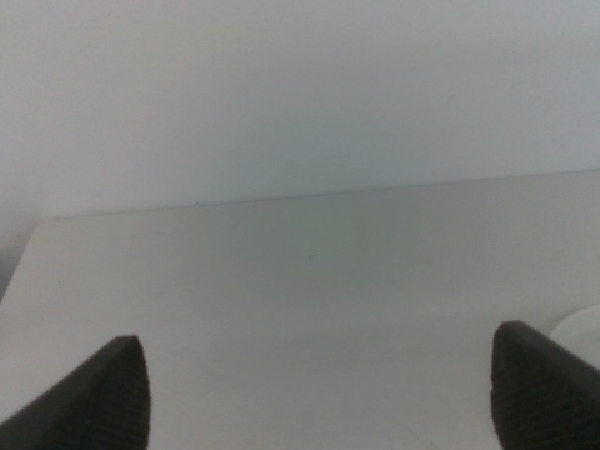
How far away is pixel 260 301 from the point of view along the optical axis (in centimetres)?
52.0

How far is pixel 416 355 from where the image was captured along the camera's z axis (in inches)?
18.01

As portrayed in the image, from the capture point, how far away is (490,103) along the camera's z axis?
25.52 inches

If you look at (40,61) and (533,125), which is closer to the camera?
(40,61)

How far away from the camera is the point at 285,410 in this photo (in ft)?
1.358

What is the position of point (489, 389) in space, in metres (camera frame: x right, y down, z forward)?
(0.143, 0.124, 0.427)

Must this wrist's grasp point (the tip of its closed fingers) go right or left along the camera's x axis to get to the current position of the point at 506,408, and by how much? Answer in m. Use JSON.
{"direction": "right", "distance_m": 0.036}

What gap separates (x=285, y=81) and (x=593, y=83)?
13.86 inches

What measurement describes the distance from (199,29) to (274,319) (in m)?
0.302

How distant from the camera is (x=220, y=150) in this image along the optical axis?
644 mm

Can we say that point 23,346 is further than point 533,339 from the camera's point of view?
Yes

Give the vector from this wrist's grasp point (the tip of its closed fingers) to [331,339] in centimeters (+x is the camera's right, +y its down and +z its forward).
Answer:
(2.2, 6.5, 35.6)

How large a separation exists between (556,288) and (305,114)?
31.4 centimetres

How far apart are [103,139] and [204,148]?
0.108 meters

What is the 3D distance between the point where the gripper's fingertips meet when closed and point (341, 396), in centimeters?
32.0

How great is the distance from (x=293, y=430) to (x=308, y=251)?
222mm

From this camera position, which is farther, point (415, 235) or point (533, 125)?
point (533, 125)

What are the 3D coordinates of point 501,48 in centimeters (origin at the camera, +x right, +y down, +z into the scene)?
(21.9, -19.2, 61.6)

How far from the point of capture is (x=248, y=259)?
579 mm

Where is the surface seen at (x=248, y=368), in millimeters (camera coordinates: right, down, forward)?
(-41, 114, 451)

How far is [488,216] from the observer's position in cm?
63.5

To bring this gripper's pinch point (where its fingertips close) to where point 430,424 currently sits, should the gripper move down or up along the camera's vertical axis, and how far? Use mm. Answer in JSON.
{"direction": "down", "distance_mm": 110}

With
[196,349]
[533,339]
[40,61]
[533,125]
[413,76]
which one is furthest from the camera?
[533,125]

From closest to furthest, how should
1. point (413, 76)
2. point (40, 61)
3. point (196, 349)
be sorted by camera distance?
1. point (196, 349)
2. point (40, 61)
3. point (413, 76)

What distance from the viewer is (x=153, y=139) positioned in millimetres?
628

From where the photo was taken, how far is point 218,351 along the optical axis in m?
0.468

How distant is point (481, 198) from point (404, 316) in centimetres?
24.4
